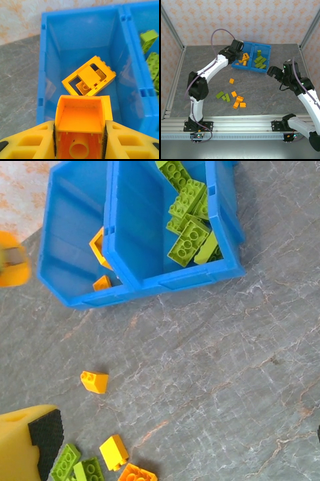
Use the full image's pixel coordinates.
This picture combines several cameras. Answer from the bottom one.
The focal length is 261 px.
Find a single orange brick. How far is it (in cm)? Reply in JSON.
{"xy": [95, 381], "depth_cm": 41.5}
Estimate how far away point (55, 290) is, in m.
0.42
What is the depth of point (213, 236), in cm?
35.3
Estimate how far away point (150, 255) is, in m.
0.39
